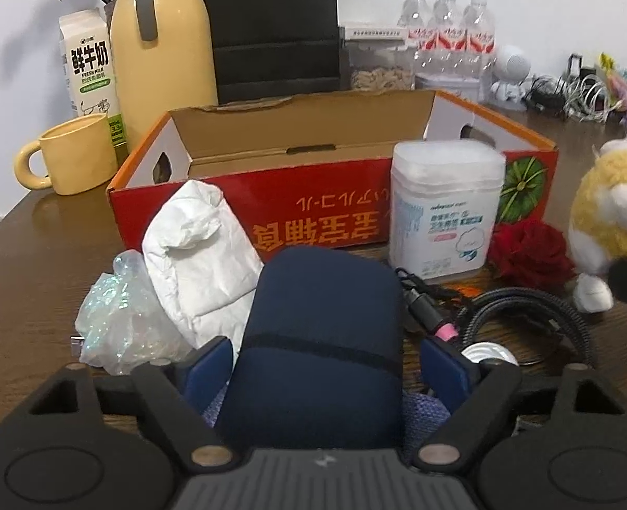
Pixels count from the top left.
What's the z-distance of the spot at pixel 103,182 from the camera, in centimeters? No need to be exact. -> About 42 centimeters
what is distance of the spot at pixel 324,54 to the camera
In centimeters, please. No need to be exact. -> About 54 centimeters
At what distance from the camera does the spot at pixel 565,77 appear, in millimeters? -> About 671 millimeters
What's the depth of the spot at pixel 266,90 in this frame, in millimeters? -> About 572 millimeters
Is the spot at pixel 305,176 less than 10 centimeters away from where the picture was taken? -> No
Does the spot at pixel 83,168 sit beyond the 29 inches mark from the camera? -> No
